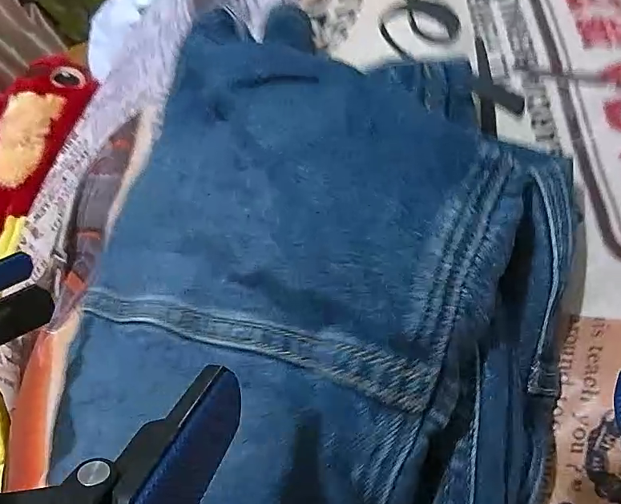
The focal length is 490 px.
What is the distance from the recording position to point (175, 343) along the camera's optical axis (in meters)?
0.192

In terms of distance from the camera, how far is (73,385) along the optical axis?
0.225 m

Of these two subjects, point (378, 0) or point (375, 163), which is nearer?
point (375, 163)

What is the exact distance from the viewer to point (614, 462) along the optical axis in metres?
0.155

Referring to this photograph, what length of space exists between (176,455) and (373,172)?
0.115m

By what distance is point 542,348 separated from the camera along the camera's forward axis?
0.551 ft

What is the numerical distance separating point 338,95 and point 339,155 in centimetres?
2.5

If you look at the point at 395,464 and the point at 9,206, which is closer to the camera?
the point at 395,464

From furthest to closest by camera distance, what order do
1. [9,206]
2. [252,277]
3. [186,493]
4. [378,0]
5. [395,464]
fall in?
[9,206] > [378,0] > [252,277] > [395,464] > [186,493]

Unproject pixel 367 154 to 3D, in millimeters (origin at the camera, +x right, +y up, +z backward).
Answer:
(19, 34, -169)

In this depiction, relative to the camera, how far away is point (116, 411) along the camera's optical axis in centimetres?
19.7

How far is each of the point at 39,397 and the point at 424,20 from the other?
1.471 feet

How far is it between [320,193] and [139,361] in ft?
0.350

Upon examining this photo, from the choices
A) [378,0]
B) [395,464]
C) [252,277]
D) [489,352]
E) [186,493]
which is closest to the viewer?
[186,493]

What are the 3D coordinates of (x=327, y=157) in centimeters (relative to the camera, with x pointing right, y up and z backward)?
(0.5, 3.3, -17.3)

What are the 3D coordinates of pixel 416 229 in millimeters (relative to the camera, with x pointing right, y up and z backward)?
(35, 7, -160)

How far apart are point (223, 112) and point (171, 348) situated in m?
0.106

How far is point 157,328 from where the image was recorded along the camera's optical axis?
0.201 metres

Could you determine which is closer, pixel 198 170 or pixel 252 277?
pixel 252 277

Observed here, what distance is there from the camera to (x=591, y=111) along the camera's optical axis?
21.3cm

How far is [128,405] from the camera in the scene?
0.637ft

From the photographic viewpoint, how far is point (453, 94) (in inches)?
8.09

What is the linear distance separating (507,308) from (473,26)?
0.568 feet
